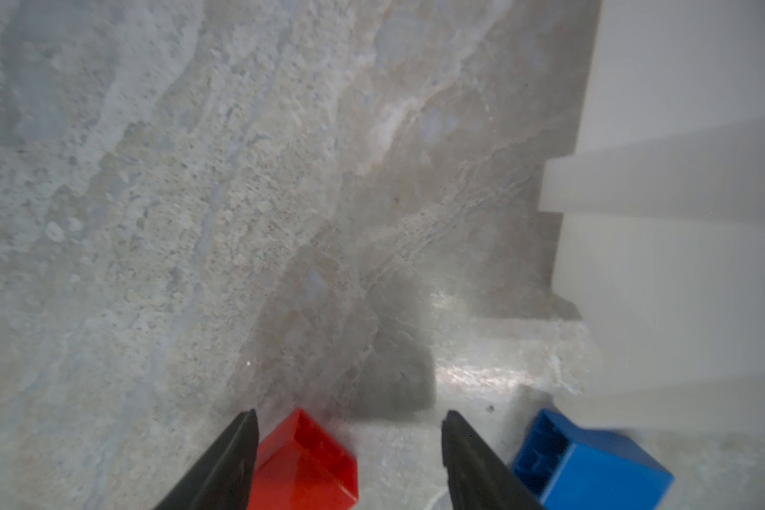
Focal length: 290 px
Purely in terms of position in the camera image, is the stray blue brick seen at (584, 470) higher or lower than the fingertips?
lower
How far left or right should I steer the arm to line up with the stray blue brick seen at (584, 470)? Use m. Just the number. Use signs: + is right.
+0.074
